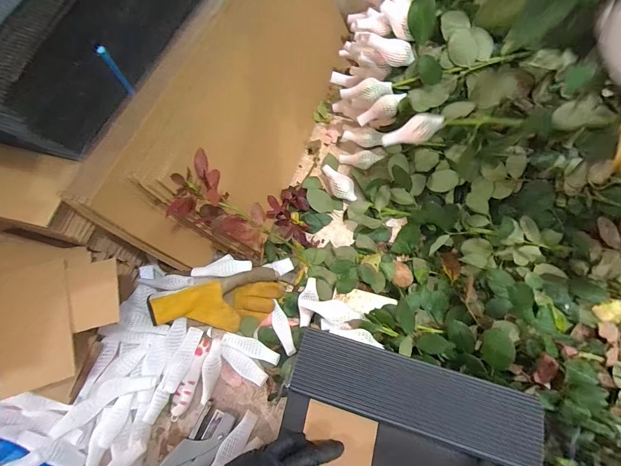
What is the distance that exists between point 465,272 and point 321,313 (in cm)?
23.9

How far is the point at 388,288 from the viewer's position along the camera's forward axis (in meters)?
0.49

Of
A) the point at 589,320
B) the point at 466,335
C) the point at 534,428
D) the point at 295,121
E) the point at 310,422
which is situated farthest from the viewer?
the point at 295,121

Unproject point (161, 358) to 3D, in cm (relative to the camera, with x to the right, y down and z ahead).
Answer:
(-21.7, 18.4, 45.6)

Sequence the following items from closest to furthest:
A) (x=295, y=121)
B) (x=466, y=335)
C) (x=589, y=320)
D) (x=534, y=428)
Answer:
(x=534, y=428), (x=466, y=335), (x=589, y=320), (x=295, y=121)

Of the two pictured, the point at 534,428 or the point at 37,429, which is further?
the point at 37,429

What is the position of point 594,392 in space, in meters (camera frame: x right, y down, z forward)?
(0.318, 0.179, 0.347)

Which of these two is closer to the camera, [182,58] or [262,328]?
[182,58]

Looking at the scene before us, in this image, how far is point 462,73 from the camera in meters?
0.46

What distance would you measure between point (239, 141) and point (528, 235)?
465 mm

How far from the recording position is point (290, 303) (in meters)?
0.49

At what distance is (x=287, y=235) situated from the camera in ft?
1.72

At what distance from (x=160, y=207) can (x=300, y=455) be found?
1.119 ft

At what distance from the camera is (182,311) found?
0.46 metres

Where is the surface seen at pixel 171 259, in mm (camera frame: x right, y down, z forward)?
(-228, 44, 509)

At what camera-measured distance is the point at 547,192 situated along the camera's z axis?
1.608 feet

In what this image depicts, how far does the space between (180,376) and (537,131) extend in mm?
656

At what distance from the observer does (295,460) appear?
0.31 m

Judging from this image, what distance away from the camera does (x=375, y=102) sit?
50.6 centimetres

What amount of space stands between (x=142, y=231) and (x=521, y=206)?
0.58m

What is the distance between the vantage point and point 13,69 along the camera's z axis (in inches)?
8.77

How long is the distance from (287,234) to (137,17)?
0.34 metres

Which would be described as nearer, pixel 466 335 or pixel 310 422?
pixel 310 422
